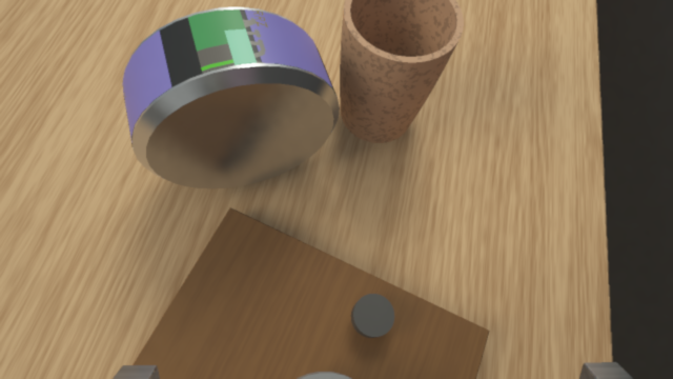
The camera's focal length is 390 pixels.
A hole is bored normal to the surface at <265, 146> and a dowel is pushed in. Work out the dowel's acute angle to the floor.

0 degrees

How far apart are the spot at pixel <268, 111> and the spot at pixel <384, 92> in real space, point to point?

5 centimetres

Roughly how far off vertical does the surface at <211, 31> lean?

89 degrees

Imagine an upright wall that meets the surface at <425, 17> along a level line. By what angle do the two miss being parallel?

2 degrees

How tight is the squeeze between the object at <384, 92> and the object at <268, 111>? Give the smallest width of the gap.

1 centimetre

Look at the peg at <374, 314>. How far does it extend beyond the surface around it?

1 centimetre

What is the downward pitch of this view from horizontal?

67 degrees

